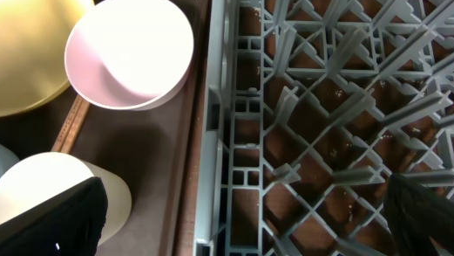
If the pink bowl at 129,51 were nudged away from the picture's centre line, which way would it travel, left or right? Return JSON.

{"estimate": "left"}

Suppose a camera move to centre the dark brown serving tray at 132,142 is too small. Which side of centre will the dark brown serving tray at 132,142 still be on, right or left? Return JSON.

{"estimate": "left"}

